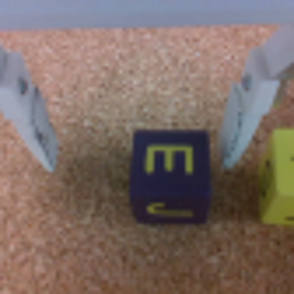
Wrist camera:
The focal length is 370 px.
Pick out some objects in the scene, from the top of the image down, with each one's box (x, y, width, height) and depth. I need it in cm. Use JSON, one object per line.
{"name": "dark purple cube", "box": [130, 130, 80, 94], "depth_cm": 16.2}
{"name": "yellow cube", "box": [259, 130, 35, 94], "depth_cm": 16.0}

